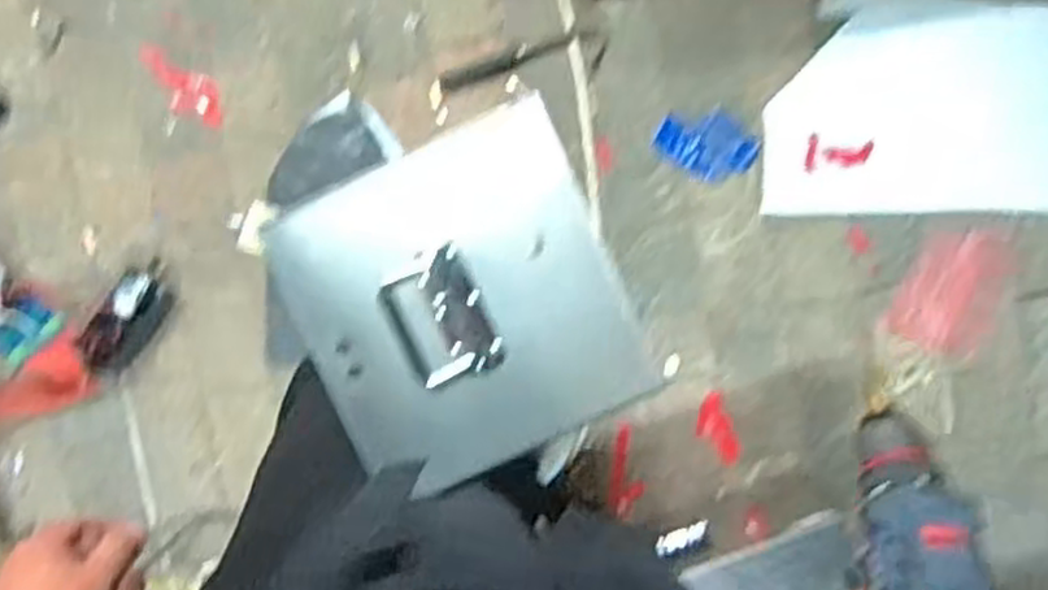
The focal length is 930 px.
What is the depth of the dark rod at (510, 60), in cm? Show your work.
Endpoints: (437, 82), (603, 34)
Real span ≈ 25.5 cm
Span in pixels = √((603 − 437)² + (82 − 34)²) = 173 px
Distance = focal length × real span / span in pixels = 930 × 25.5 / 173 = 137.1 cm
